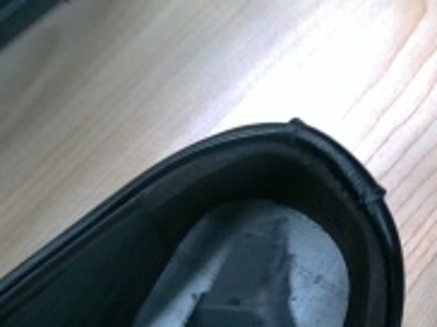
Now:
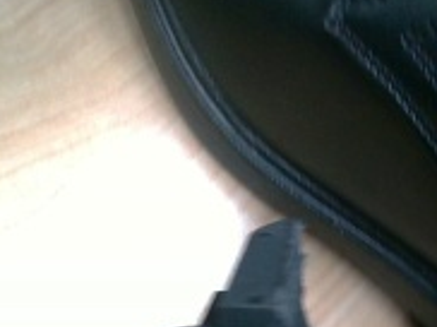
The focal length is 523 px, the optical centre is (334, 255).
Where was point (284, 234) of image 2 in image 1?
on the gripper
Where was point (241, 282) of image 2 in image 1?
on the gripper
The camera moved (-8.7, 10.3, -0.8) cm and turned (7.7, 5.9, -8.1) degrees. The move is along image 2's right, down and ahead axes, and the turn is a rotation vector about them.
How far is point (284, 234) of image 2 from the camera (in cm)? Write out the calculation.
Same point in image 1: it moves with the camera, so can't triangulate
Depth by eye ≈ 10.0 cm
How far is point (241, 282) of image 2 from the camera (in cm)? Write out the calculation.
Same point in image 1: it moves with the camera, so can't triangulate
Depth by eye ≈ 8.3 cm
